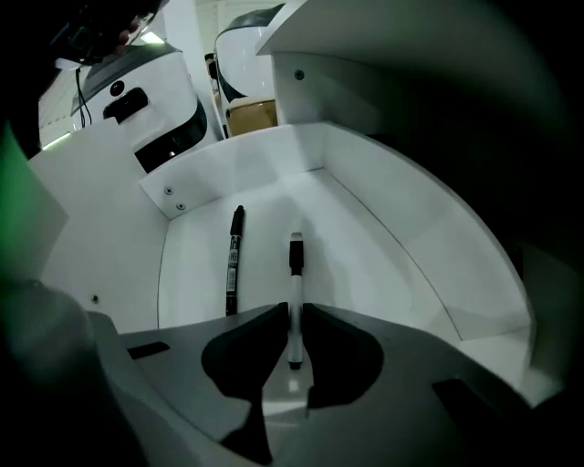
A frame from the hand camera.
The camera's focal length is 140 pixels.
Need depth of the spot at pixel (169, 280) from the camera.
13.6 cm
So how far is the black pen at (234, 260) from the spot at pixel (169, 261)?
10.9 cm
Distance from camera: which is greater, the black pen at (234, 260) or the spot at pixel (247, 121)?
the spot at pixel (247, 121)
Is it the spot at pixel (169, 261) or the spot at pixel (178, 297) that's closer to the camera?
the spot at pixel (178, 297)
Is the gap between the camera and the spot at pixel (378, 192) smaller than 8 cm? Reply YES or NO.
NO
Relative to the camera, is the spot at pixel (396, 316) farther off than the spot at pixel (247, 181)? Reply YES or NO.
NO
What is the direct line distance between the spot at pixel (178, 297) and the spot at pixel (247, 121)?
33.6 cm
